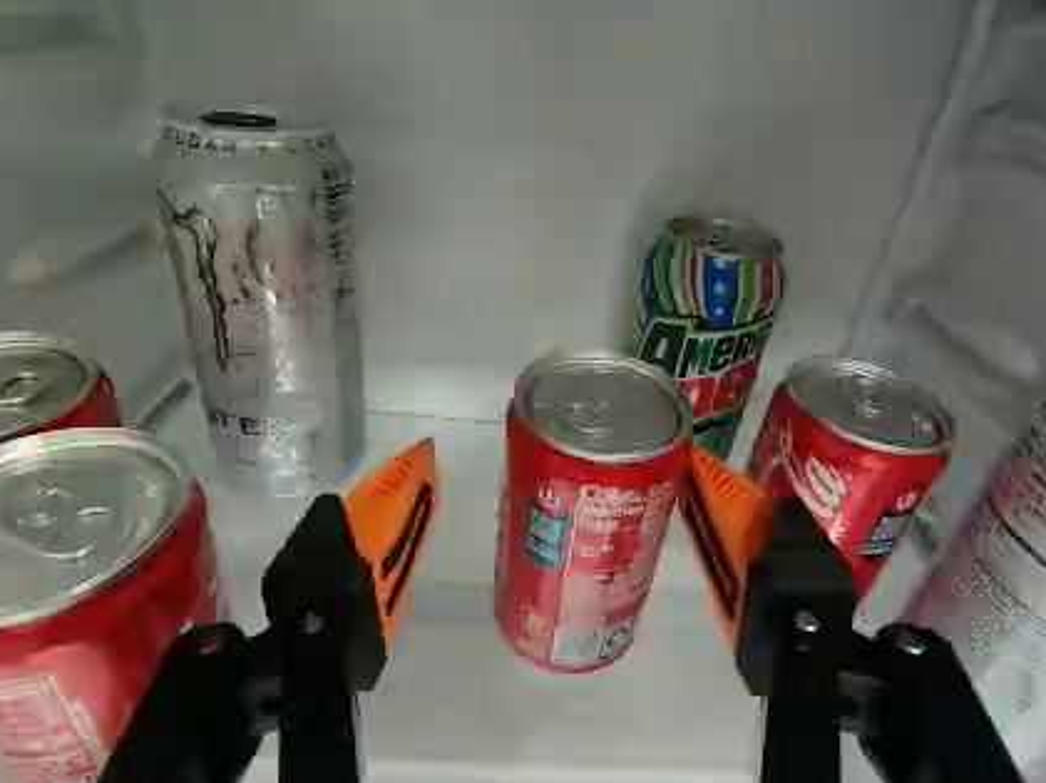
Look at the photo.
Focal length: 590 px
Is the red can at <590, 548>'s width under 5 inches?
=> Yes
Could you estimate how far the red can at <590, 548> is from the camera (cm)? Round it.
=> Depth: 17 centimetres.
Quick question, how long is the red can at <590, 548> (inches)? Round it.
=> It's about 4 inches long.
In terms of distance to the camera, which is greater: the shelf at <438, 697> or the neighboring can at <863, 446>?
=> I'd go with the shelf.
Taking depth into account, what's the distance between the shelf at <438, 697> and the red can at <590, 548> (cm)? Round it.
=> Straight line: 9 centimetres.
